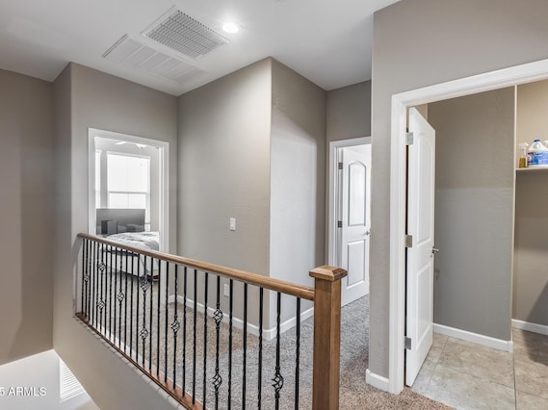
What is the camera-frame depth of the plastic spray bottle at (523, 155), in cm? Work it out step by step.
Opposite edges: (523, 142), (522, 168)
Actual size parallel to the image plane ≈ 25.6 cm
Size in the image = √((523 - 522)² + (168 - 142)²) = 26 px
Focal length ≈ 280 px
Depth = focal length · actual size / size in the image = 280 · 25.6 / 26 = 275.7 cm
